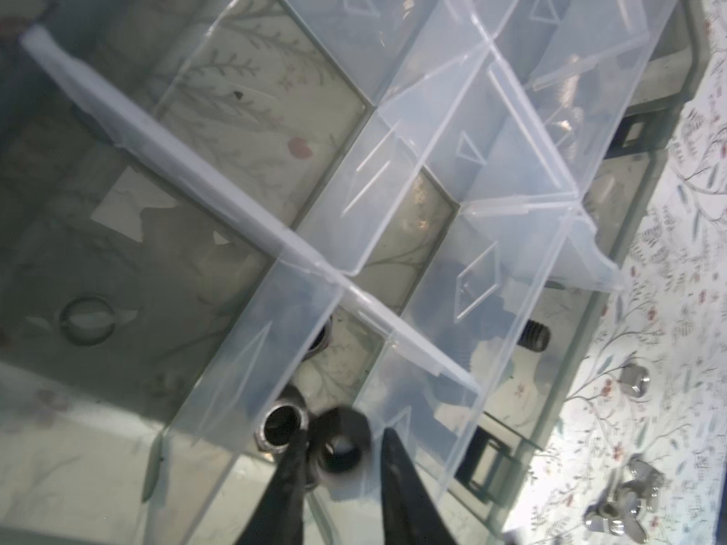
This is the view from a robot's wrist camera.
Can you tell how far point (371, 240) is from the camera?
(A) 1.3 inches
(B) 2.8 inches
B
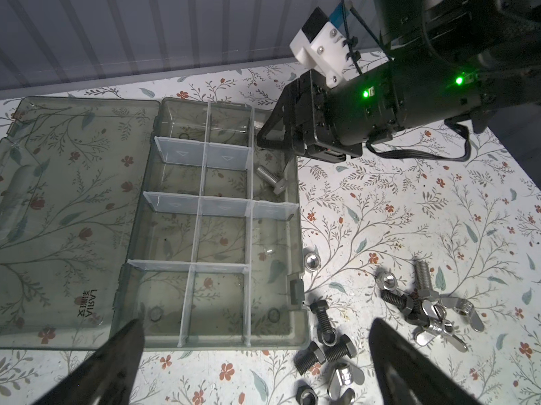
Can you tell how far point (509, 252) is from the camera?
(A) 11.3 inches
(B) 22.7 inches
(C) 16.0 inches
C
